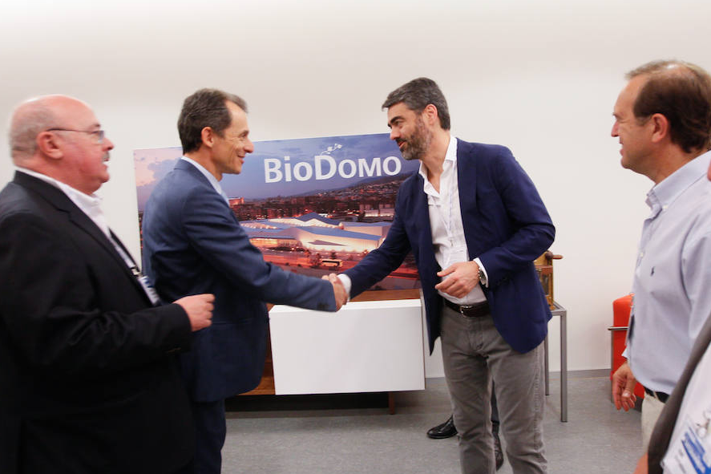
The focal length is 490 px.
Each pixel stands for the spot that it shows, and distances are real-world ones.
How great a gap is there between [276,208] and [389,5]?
1.78m

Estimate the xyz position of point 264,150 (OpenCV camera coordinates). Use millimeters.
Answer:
(-722, -683, 3888)

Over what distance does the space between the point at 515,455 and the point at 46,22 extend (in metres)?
4.41

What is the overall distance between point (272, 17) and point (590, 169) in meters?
2.73

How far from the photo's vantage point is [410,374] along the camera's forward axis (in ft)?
10.8

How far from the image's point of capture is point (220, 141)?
1.84 meters

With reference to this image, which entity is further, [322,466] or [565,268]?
[565,268]

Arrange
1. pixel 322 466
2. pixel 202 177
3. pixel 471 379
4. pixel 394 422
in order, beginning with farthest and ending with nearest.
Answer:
pixel 394 422
pixel 322 466
pixel 471 379
pixel 202 177

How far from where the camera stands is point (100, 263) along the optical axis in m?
1.32

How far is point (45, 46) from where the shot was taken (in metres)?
3.88

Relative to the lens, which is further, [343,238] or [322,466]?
[343,238]

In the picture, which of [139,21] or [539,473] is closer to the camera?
[539,473]

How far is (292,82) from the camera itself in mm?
3869

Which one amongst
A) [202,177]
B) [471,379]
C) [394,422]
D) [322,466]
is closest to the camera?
[202,177]

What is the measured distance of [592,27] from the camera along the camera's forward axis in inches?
146

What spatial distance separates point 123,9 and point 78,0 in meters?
0.35

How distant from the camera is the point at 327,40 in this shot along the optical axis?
3.80 m

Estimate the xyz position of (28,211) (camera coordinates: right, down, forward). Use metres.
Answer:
(-0.80, -0.06, 1.21)

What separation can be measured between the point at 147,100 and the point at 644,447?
3914 mm

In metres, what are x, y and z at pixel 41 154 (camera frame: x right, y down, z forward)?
(-0.86, -0.23, 1.35)

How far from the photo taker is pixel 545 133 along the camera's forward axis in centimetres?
381

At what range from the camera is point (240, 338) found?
1756 millimetres

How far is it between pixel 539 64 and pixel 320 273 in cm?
235
